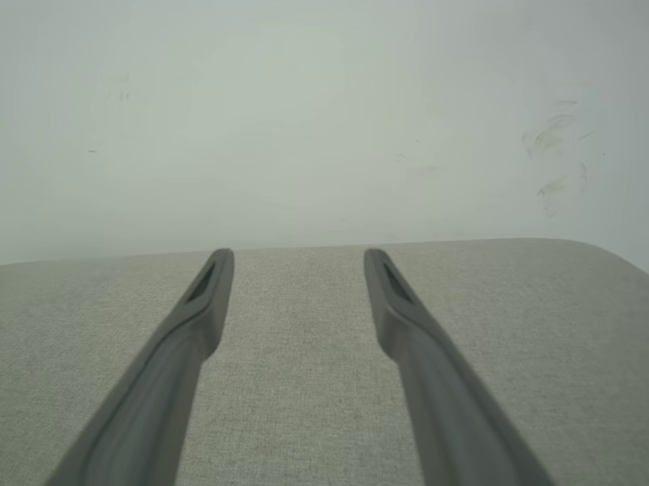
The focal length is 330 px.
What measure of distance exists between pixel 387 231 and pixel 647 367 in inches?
17.16

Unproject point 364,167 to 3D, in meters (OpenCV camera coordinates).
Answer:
(0.074, -0.141, 0.616)

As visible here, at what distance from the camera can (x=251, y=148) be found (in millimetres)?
608

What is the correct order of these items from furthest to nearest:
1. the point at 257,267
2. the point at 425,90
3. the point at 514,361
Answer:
1. the point at 425,90
2. the point at 257,267
3. the point at 514,361

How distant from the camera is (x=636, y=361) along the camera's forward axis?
0.903 feet

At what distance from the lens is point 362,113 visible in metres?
0.579

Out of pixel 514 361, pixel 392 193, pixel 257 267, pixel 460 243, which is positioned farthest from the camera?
pixel 392 193

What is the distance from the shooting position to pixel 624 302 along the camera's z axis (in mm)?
343

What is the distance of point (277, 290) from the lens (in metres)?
0.383

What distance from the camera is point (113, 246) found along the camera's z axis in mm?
709

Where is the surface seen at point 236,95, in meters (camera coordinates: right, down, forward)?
(-0.157, -0.264, 0.572)

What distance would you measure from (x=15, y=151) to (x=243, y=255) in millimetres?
594

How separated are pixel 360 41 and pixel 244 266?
40.7cm

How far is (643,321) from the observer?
318mm

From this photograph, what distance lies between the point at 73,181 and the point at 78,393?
57.0 centimetres

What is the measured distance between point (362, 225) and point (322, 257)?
0.218m

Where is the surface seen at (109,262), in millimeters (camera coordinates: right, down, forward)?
(-351, 32, 510)

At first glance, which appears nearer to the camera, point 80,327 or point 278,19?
point 80,327

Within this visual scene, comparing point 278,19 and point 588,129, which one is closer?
point 278,19

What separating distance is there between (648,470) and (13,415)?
45.5 centimetres

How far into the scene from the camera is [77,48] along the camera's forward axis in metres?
0.547

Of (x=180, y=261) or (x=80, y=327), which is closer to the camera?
(x=80, y=327)

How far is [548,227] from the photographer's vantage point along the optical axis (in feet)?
2.122
